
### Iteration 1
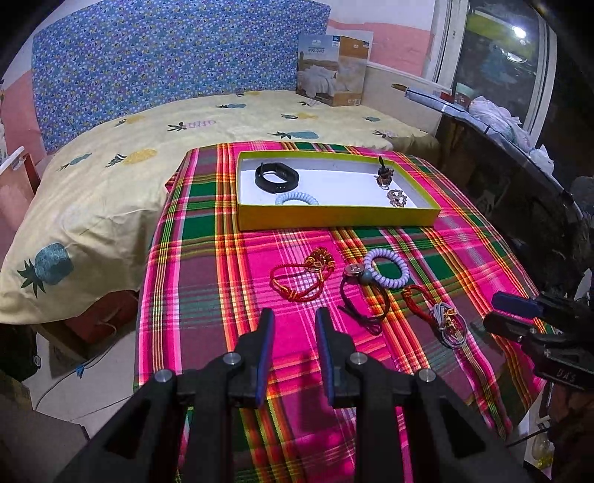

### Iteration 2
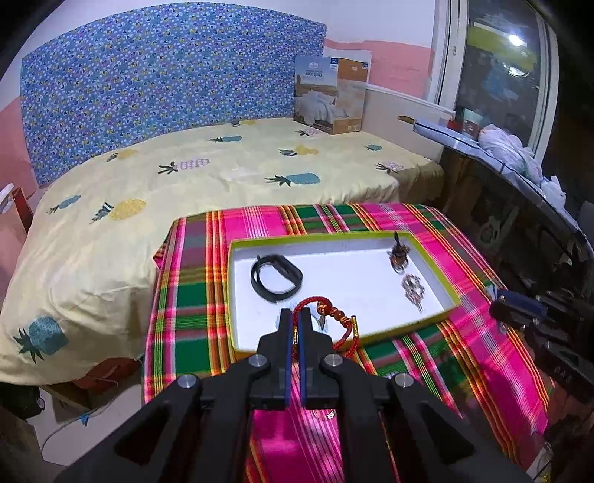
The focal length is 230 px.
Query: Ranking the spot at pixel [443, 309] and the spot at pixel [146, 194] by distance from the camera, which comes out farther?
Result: the spot at pixel [146, 194]
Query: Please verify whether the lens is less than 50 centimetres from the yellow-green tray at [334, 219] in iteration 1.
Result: yes
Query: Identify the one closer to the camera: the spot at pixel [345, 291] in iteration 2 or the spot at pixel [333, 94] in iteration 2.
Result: the spot at pixel [345, 291] in iteration 2
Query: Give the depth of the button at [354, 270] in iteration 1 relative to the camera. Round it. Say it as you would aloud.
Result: twenty-one centimetres
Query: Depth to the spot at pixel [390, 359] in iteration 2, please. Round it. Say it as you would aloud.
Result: twenty-one centimetres
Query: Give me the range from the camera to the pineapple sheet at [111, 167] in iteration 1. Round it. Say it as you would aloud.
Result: forty-six centimetres
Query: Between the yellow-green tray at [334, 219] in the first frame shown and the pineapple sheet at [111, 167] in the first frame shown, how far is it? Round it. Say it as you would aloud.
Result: sixty-three centimetres
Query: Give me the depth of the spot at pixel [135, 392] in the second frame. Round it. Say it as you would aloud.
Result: fifty-one centimetres
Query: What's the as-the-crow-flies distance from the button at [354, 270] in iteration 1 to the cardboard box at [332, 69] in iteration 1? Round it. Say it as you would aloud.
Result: one hundred forty-four centimetres
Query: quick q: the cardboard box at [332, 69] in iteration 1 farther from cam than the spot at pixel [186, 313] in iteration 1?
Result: yes
